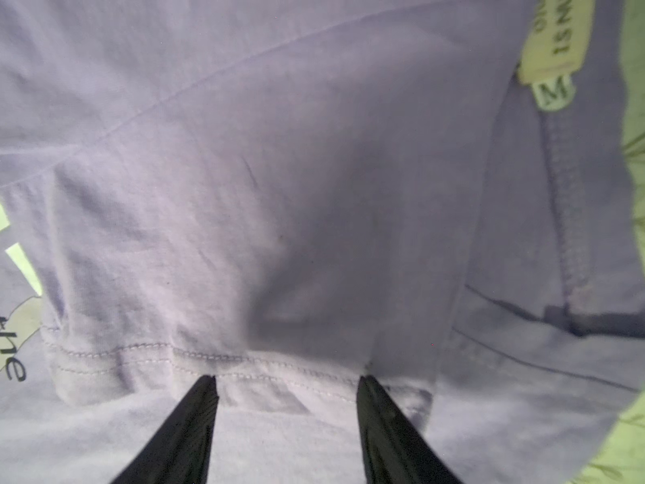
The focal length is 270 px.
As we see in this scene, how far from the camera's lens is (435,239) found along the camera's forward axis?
0.329 feet

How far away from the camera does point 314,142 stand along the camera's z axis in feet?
0.298

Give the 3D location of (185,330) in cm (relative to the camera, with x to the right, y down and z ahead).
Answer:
(-5.6, 3.4, 10.5)

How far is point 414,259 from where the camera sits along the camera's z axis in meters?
0.102

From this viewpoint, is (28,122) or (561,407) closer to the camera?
(28,122)

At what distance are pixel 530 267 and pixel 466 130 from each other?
0.049 meters

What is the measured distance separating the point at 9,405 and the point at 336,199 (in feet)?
0.632

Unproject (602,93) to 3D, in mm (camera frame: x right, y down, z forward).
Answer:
(81, -41, 90)

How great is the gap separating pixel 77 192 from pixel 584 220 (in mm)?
174

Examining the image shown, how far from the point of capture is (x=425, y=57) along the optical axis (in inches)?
3.35

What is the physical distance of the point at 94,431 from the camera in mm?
124

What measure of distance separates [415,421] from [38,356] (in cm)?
17.2

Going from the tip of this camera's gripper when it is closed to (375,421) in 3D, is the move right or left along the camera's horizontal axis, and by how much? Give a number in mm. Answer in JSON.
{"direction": "right", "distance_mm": 28}

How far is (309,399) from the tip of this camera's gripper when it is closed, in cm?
2.3

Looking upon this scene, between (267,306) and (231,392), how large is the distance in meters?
0.040

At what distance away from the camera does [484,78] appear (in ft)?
0.289

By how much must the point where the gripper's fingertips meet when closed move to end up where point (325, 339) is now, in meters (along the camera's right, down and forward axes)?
(0.014, -0.013, 0.013)

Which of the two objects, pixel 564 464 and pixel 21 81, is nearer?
pixel 21 81

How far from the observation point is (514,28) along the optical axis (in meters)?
0.084

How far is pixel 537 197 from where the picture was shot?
9.7cm

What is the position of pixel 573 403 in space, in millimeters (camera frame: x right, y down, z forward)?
(90, 55, 113)

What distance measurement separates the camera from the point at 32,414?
123 millimetres

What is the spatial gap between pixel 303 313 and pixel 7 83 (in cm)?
12.8

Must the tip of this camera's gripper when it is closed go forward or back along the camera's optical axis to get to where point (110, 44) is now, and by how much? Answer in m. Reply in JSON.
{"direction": "back", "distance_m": 0.017}
